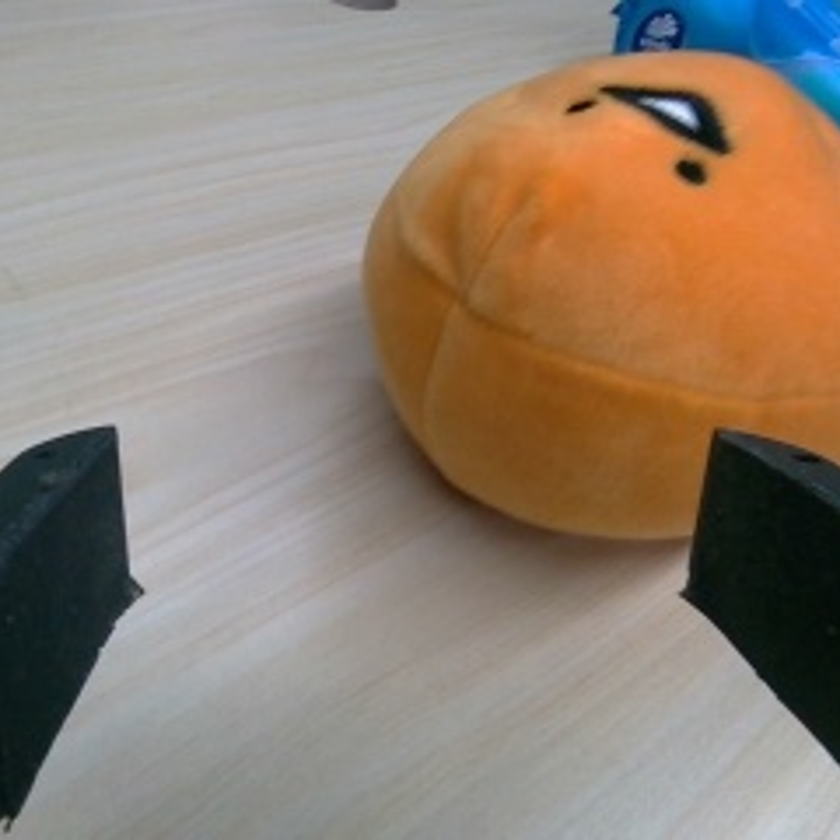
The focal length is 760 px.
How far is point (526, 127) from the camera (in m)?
0.158
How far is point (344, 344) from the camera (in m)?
0.236
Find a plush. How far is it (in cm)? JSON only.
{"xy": [659, 271], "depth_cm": 14.7}
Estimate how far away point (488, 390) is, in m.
0.160
